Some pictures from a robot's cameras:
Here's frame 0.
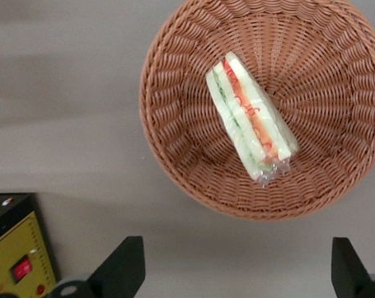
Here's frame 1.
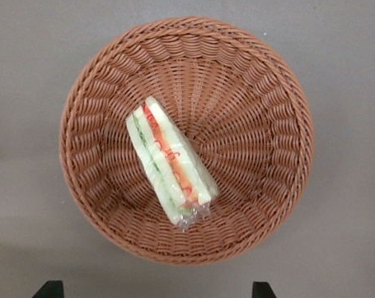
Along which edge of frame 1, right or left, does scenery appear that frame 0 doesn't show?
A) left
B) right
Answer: B
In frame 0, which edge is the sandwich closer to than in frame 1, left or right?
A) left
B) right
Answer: B
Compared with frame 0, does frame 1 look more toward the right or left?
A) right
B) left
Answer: A
